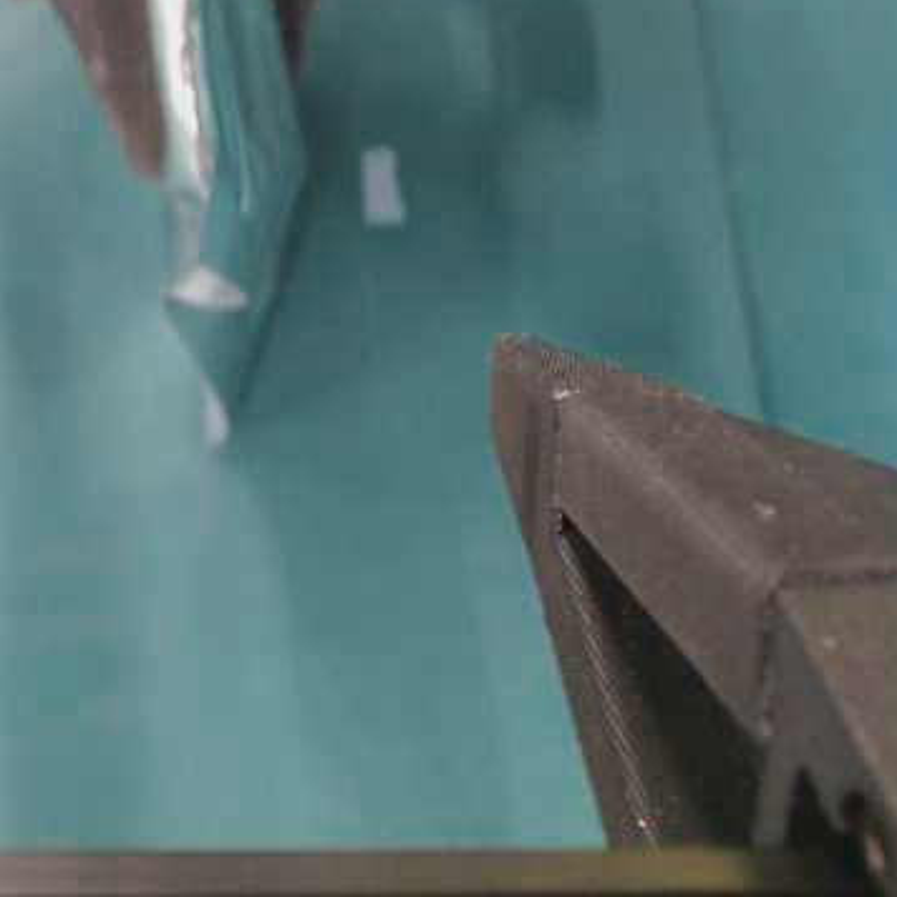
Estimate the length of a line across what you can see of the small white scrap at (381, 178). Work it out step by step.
Real size: about 2.0 cm
Opposite edges: (379, 146), (385, 227)
Size in pixels = sqrt((385 - 379)^2 + (227 - 146)^2) = 81 px
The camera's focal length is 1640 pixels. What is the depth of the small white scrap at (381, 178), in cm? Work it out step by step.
Distance = focal length * real size / size in pixels = 1640 * 2.0 / 81 = 40.5 cm
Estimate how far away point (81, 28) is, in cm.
33.9
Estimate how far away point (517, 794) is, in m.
0.369
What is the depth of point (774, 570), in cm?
9.2
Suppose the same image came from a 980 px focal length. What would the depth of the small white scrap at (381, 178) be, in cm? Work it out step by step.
Distance = focal length * real size / size in pixels = 980 * 2.0 / 81 = 24.2 cm
